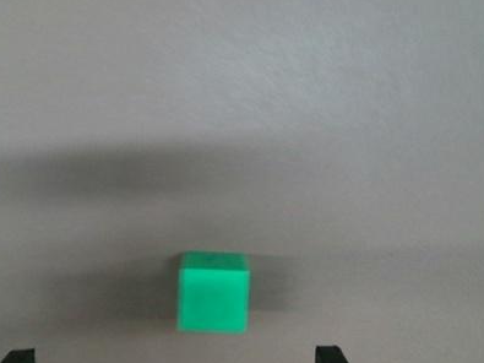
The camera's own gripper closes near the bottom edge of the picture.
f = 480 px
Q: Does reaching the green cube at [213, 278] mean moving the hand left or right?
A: Right
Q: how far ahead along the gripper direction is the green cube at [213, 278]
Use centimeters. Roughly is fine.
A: 8 cm
